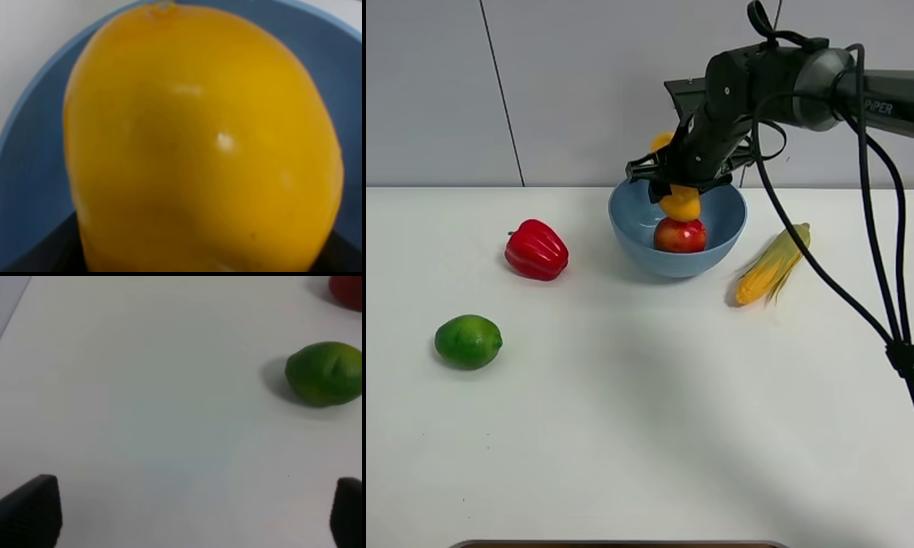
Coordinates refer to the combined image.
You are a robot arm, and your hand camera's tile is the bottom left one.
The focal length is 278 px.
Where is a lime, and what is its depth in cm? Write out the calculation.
Location: (326, 373)
Edges: (323, 342), (323, 406)
Span in the image = 406 - 342 = 64 px
Real span ~ 7.0 cm
Depth = focal length * real span / span in the image = 278 * 7.0 / 64 = 30.4 cm
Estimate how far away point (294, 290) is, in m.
0.435
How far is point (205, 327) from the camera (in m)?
0.403
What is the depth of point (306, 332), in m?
0.388
